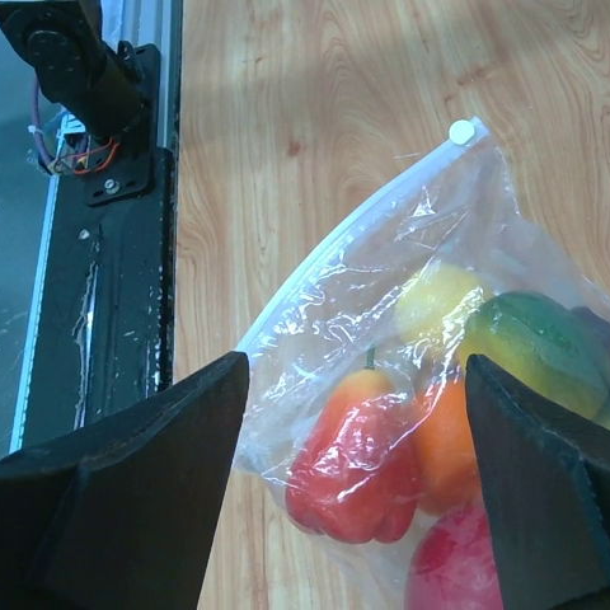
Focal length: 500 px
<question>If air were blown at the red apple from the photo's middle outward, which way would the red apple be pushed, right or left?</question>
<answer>right</answer>
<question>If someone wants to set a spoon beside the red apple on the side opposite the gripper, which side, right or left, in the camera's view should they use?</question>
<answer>right</answer>
